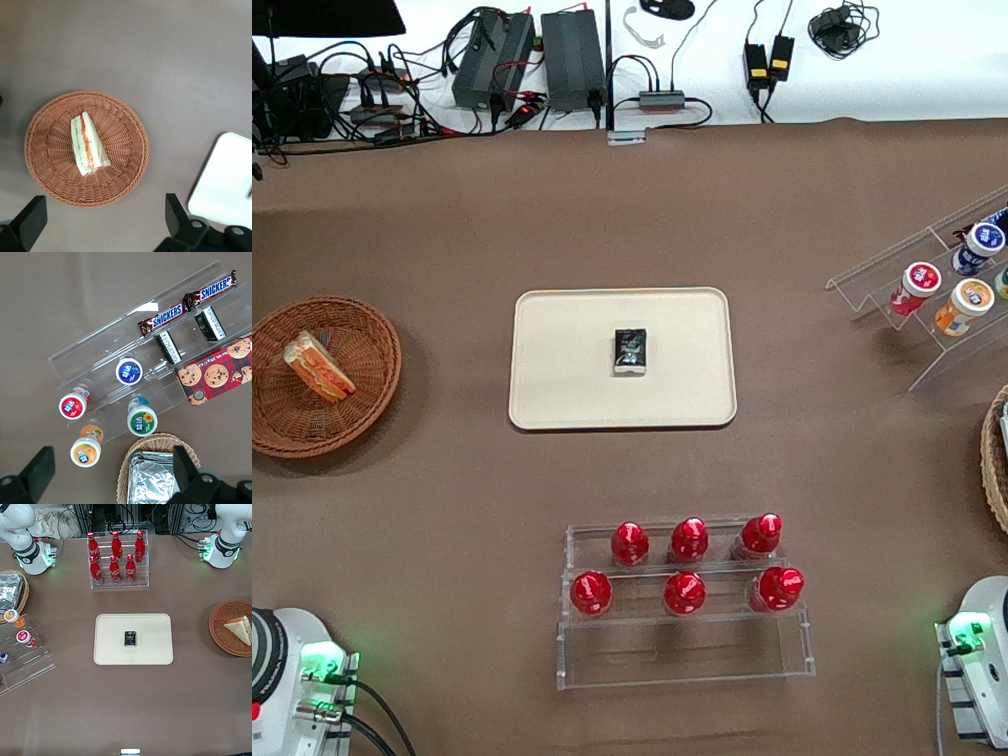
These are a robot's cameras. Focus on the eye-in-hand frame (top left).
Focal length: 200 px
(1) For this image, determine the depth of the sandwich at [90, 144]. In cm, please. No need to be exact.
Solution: It's about 47 cm away.
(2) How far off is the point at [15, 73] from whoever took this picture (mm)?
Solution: About 499 mm.
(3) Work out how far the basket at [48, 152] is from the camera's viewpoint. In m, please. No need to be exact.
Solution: The camera is 0.53 m from the basket at [48, 152].
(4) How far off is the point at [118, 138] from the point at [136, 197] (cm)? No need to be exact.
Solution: Roughly 19 cm in a straight line.
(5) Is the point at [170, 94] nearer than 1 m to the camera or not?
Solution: Yes
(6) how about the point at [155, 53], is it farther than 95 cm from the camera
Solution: No
